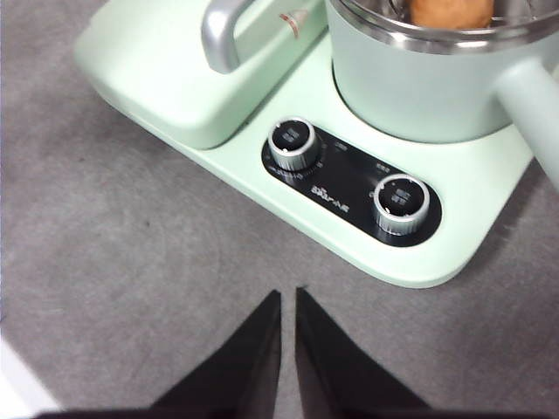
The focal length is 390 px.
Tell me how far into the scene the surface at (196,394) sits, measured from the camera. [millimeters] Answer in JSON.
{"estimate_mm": 70}
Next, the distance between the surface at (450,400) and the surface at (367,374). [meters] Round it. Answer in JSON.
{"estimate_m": 0.22}
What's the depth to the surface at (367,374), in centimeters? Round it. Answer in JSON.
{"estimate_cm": 7}
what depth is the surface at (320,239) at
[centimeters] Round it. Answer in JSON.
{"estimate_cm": 26}
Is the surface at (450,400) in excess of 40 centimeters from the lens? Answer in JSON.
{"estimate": false}
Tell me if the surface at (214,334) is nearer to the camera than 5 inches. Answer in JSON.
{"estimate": false}
